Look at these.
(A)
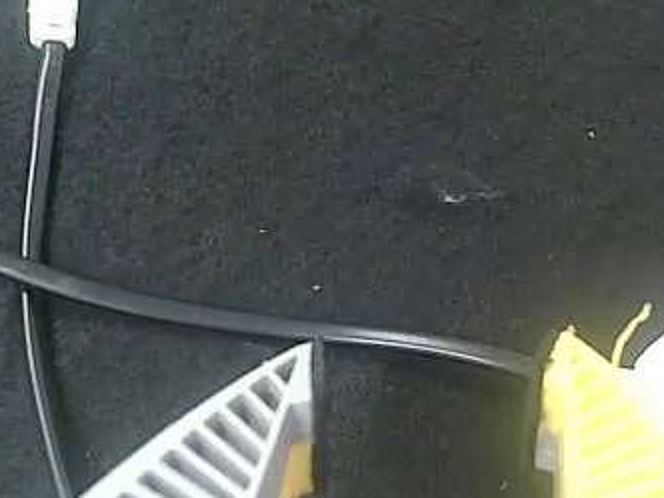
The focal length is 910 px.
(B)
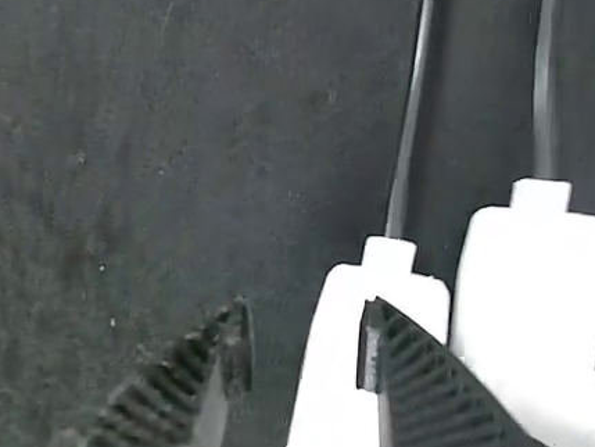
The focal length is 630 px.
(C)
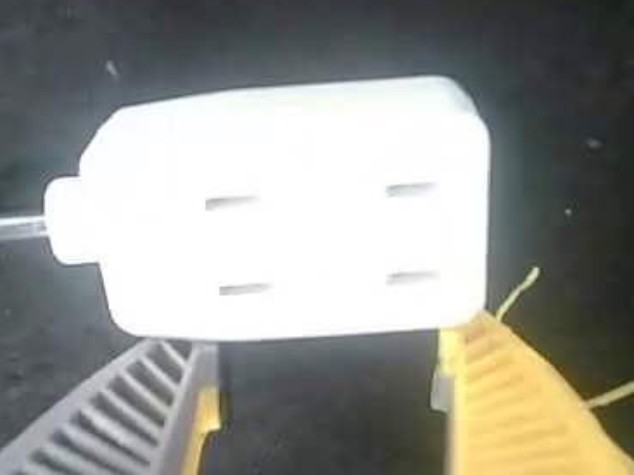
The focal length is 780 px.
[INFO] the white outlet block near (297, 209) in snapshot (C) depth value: 3.7 inches
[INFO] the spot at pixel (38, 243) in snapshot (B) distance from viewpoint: 5.6 inches
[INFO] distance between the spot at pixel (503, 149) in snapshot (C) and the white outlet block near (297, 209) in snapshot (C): 1.5 inches
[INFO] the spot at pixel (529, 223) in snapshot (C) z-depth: 4.8 inches
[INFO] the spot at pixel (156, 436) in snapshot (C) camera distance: 3.9 inches
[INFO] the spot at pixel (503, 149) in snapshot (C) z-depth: 4.6 inches
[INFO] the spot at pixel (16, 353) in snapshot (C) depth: 5.1 inches
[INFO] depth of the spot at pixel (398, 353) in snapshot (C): 5.1 inches
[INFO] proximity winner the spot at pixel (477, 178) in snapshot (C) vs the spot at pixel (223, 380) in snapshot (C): the spot at pixel (477, 178) in snapshot (C)
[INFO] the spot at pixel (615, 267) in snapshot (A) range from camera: 8.2 inches
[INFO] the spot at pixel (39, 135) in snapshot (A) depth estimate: 8.2 inches
